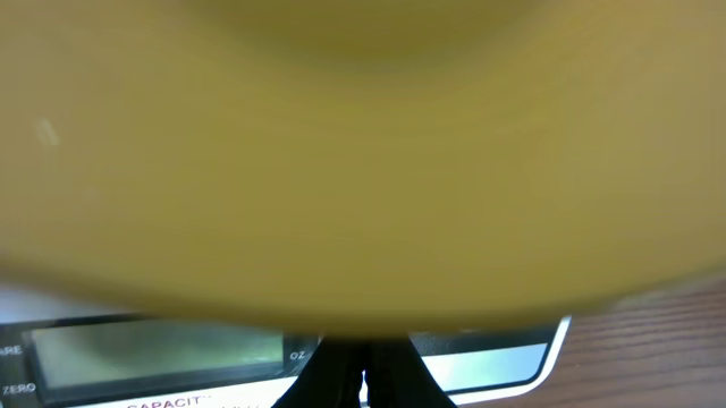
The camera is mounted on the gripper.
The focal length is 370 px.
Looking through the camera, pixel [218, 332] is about 9 cm away.
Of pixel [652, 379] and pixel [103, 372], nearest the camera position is pixel [103, 372].
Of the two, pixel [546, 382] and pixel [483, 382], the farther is pixel [546, 382].
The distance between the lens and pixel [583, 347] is 14 cm.
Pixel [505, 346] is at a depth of 11 cm.
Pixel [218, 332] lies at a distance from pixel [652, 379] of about 18 cm.
